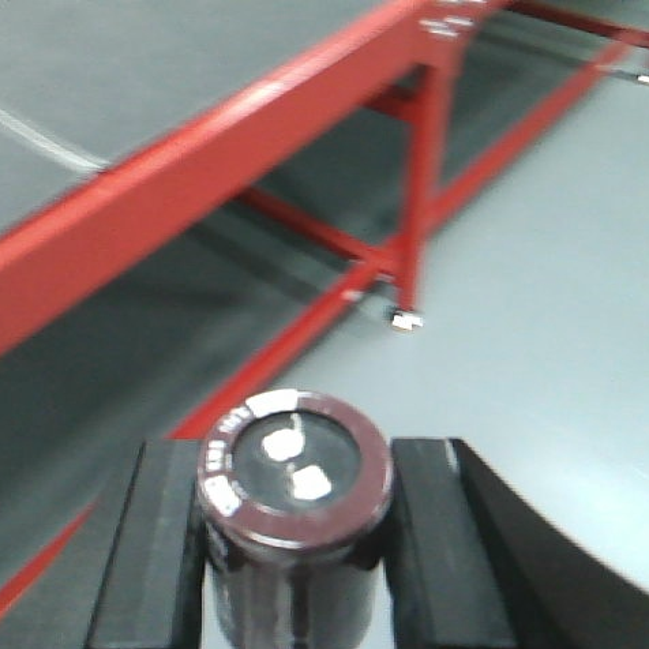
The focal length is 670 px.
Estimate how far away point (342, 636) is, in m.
0.113
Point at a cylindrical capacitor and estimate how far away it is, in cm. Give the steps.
Pixel: (296, 464)
Edge pixels: (207, 522), (379, 522)
Size in the image = 379 - 207 = 172 px
Real size ≈ 2.6 cm
Depth = focal length × real size / size in the image = 670 × 2.6 / 172 = 10.1 cm
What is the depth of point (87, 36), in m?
0.962
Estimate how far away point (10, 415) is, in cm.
142.1
